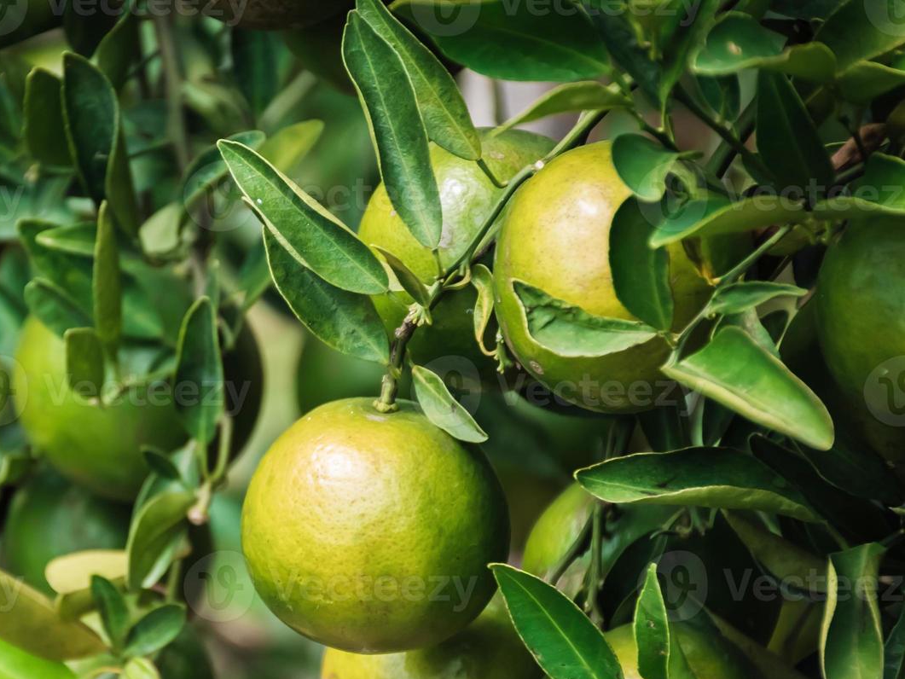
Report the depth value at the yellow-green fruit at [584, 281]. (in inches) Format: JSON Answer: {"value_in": 16.9}
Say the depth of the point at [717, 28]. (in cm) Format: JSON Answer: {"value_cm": 39.2}
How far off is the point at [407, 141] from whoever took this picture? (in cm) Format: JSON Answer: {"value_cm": 44.6}
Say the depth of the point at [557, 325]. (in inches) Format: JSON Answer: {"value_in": 16.5}
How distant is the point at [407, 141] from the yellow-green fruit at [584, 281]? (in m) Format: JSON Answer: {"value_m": 0.055}
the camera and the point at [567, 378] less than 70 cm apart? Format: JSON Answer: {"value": true}
